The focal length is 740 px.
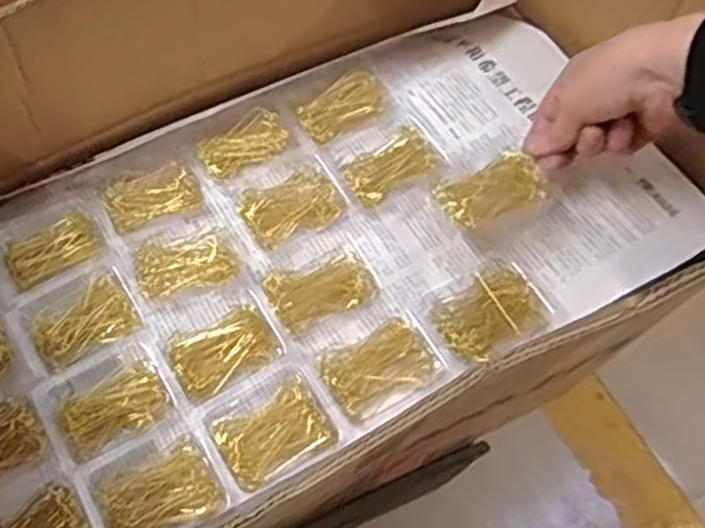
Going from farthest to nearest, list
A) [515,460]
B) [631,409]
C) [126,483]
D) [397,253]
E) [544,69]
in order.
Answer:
1. [631,409]
2. [515,460]
3. [544,69]
4. [397,253]
5. [126,483]

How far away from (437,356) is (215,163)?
0.228m

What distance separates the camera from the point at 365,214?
1.912 feet

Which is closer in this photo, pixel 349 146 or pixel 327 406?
pixel 327 406

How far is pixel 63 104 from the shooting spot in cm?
55.8

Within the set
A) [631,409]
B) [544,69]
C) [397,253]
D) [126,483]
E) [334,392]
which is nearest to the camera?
[126,483]

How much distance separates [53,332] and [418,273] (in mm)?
270

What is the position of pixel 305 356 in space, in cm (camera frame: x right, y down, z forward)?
(-3.6, 6.6, 53.0)

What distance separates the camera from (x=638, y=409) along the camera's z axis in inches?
47.47

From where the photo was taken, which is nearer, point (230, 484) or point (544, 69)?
point (230, 484)

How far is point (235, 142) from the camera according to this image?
0.591 metres

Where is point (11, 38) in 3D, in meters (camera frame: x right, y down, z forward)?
(-0.233, -0.155, 0.478)

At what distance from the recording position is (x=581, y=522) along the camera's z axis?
1.079 metres

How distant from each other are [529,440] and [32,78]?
84.2 centimetres

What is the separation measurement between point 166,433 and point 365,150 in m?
0.282

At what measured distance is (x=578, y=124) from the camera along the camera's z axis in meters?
0.532

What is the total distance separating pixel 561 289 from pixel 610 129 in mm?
114

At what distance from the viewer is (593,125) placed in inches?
20.84

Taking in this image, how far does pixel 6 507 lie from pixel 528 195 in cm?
42.1

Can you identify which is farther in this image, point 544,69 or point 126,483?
point 544,69

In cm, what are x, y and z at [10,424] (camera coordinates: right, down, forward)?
(-22.7, 10.7, 45.8)

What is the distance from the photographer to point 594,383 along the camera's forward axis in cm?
116.5

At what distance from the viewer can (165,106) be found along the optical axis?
24.46 inches
